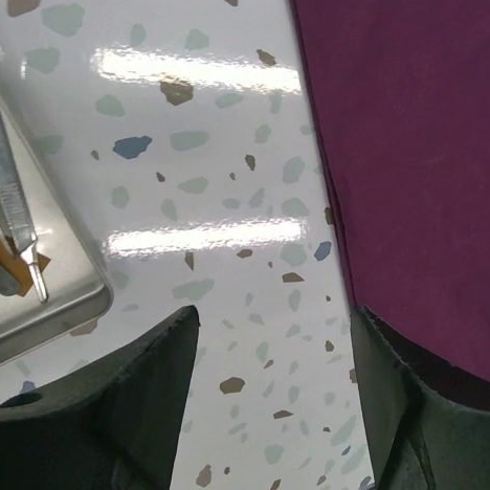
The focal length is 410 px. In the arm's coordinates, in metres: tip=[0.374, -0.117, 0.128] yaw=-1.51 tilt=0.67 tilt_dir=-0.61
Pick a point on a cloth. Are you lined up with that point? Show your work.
Cloth: at (439, 86)
Spot straight below the gripper: (196, 226)
Offset right in the image ≈ 0.182 m
Offset up in the image ≈ 0.084 m
Image right, in the arm's axes = (cos(yaw), sin(yaw)) = (cos(-1.51), sin(-1.51)) = (0.061, -0.998)
Image up, in the arm's axes = (-sin(yaw), cos(yaw)) = (0.998, 0.061)
Move = offset right × image right + offset up × image up = 0.182 × (0.061, -0.998) + 0.084 × (0.998, 0.061) = (0.095, -0.177) m
Target = tip + move = (0.374, -0.117) + (0.095, -0.177) = (0.469, -0.294) m
Length of the move = √(0.095² + (-0.177)²) = 0.201 m
Lined up (within 0.02 m)? 0.201 ≥ 0.02, so no
